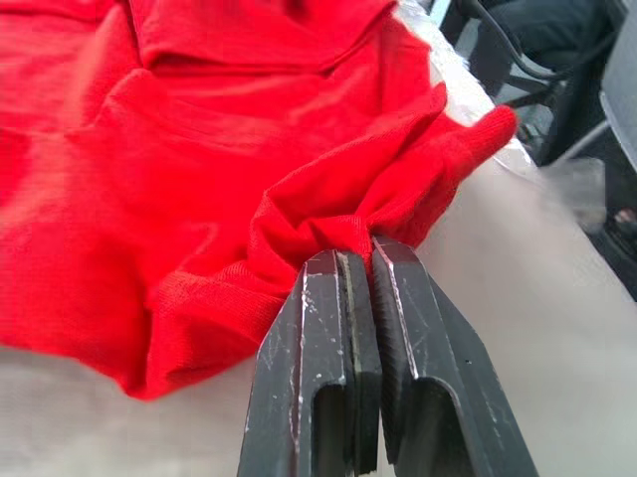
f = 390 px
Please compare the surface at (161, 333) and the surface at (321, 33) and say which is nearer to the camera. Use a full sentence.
Of the surface at (161, 333) and the surface at (321, 33), nearest the camera position is the surface at (161, 333).
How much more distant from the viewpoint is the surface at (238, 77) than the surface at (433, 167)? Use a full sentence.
The distance from the camera to the surface at (238, 77) minus the distance to the surface at (433, 167) comes out to 66 mm.
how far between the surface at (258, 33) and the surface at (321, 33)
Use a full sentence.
Taking depth into account, the surface at (258, 33) and the surface at (321, 33) are 31 mm apart.
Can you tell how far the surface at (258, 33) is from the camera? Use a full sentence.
The surface at (258, 33) sits 178 mm from the camera.
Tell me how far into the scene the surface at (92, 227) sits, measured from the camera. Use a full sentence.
The camera sees the surface at (92, 227) at a depth of 94 mm.
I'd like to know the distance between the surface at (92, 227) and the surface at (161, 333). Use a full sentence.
The Euclidean distance from the surface at (92, 227) to the surface at (161, 333) measures 33 mm.
